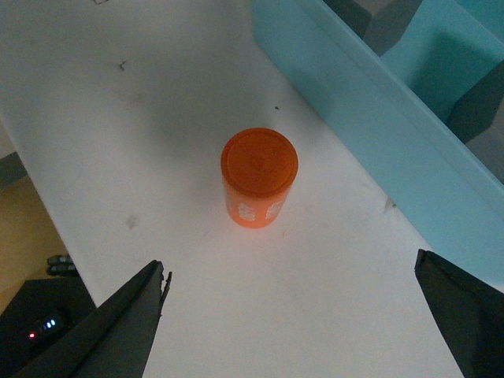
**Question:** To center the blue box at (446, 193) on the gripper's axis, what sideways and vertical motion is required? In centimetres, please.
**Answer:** Go 11.2 cm right and 2.7 cm down.

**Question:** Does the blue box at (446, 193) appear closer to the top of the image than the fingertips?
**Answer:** Yes.

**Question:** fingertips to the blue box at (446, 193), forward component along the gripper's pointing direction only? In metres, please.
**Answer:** Roughly 0.091 m ahead of the tips.

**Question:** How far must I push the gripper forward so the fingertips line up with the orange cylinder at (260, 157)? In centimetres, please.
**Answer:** The orange cylinder at (260, 157) is 8.8 cm ahead.

